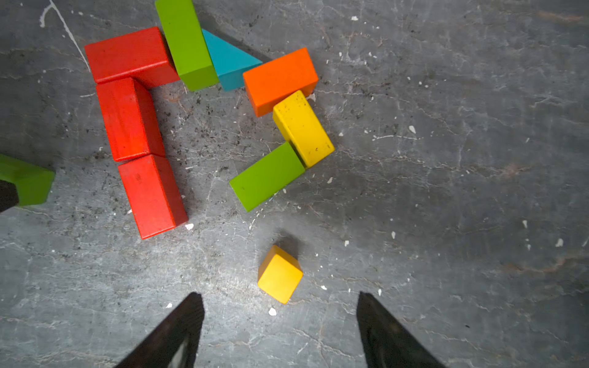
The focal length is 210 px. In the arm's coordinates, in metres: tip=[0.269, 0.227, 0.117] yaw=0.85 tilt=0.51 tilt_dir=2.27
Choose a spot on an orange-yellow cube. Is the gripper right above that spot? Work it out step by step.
Orange-yellow cube: pixel (279, 274)
Where the gripper would land: (278, 250)
Error right in the image ≈ 0.000 m
Error up in the image ≈ -0.017 m
Image right, in the arm's axes = (cos(yaw), sin(yaw)) = (cos(0.85), sin(0.85)) = (0.660, 0.751)
Image up, in the arm's axes = (-sin(yaw), cos(yaw)) = (-0.751, 0.660)
Move = error right × image right + error up × image up = 0.000 × (0.660, 0.751) + (-0.017) × (-0.751, 0.660) = (0.013, -0.011) m
New position = tip + move = (0.269, 0.227) + (0.013, -0.011) = (0.282, 0.216) m
Length of the move = √(0.013² + (-0.011)²) = 0.017 m
Lined up (within 0.02 m)? 0.017 < 0.02, so yes
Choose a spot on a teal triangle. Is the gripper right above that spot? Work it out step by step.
Teal triangle: pixel (228, 62)
Where the gripper would land: (278, 250)
Error right in the image ≈ -0.044 m
Error up in the image ≈ 0.147 m
Image right, in the arm's axes = (cos(yaw), sin(yaw)) = (cos(0.85), sin(0.85)) = (0.660, 0.751)
Image up, in the arm's axes = (-sin(yaw), cos(yaw)) = (-0.751, 0.660)
Move = error right × image right + error up × image up = -0.044 × (0.660, 0.751) + 0.147 × (-0.751, 0.660) = (-0.139, 0.064) m
New position = tip + move = (0.269, 0.227) + (-0.139, 0.064) = (0.130, 0.291) m
Length of the move = √((-0.139)² + 0.064²) = 0.153 m
Lined up (within 0.02 m)? 0.153 ≥ 0.02, so no
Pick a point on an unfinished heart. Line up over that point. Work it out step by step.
Unfinished heart: pixel (128, 119)
Where the gripper would land: (278, 250)
Error right in the image ≈ -0.122 m
Error up in the image ≈ 0.101 m
Image right, in the arm's axes = (cos(yaw), sin(yaw)) = (cos(0.85), sin(0.85)) = (0.660, 0.751)
Image up, in the arm's axes = (-sin(yaw), cos(yaw)) = (-0.751, 0.660)
Move = error right × image right + error up × image up = -0.122 × (0.660, 0.751) + 0.101 × (-0.751, 0.660) = (-0.156, -0.025) m
New position = tip + move = (0.269, 0.227) + (-0.156, -0.025) = (0.113, 0.202) m
Length of the move = √((-0.156)² + (-0.025)²) = 0.158 m
Lined up already (within 0.02 m)? 0.158 ≥ 0.02, so no
